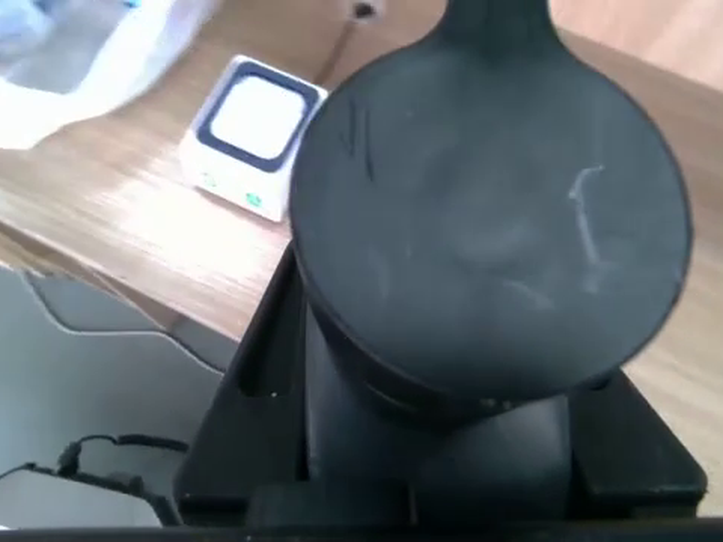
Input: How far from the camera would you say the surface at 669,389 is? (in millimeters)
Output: 433 millimeters, roughly.
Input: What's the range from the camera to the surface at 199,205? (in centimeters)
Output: The surface at 199,205 sits about 44.4 centimeters away.
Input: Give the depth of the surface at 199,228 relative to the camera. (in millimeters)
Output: About 437 millimeters.
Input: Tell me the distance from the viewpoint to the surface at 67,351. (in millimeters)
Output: Around 1067 millimeters.
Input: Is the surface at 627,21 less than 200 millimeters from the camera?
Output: No.
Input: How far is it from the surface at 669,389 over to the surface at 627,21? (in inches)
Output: Close to 14.5 inches.
